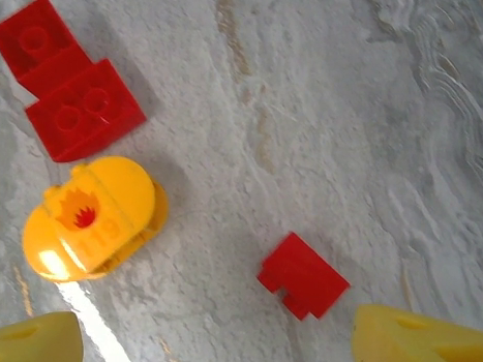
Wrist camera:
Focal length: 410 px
Imagine looking back at the camera from the far side of the scene. Would the red lego @ <296, 269> be on your left or right compared to the rounded yellow lego @ <91, 220>? left
Were the red lego @ <296, 269> and the rounded yellow lego @ <91, 220> swapped, would the camera then see the rounded yellow lego @ <91, 220> to the right or left of the red lego @ <296, 269>? right
